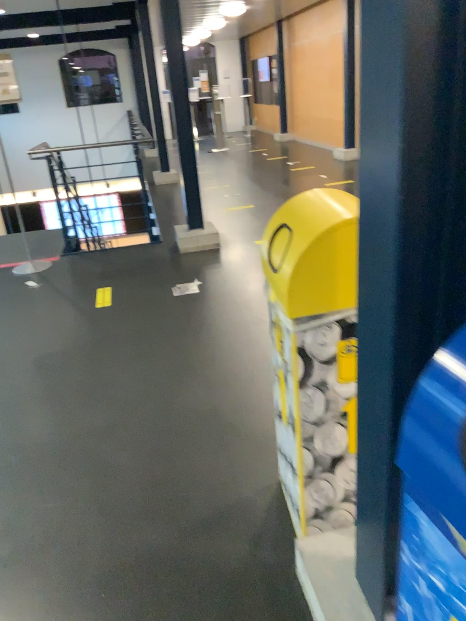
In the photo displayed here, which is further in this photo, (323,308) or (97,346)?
(97,346)

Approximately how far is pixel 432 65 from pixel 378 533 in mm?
988

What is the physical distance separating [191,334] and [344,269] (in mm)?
2131

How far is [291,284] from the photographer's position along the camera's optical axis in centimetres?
141

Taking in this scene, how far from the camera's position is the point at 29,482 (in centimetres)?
206

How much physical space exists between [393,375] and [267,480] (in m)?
1.07

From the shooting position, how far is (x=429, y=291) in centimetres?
90

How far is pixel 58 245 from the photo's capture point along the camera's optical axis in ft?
16.0

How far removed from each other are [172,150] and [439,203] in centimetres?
407

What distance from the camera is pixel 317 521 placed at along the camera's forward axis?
5.18 feet

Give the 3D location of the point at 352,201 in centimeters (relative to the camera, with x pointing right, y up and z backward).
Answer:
(29, 25, -126)

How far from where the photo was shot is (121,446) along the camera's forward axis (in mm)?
2221

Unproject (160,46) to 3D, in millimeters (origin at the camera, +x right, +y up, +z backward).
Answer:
(-613, 2203, -4430)

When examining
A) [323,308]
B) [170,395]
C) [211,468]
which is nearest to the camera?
[323,308]

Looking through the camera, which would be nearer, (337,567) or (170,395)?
(337,567)

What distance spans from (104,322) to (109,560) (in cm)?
199

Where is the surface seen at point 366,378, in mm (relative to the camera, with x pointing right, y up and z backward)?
(282, -157, -1087)

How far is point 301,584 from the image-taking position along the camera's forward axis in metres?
1.47

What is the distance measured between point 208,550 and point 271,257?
0.97 m

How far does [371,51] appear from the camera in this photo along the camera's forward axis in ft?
2.81

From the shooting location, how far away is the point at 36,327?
3.47 meters

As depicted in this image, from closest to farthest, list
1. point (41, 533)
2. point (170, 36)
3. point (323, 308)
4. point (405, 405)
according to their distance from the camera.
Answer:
point (405, 405) → point (323, 308) → point (41, 533) → point (170, 36)

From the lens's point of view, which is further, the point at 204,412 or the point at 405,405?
the point at 204,412
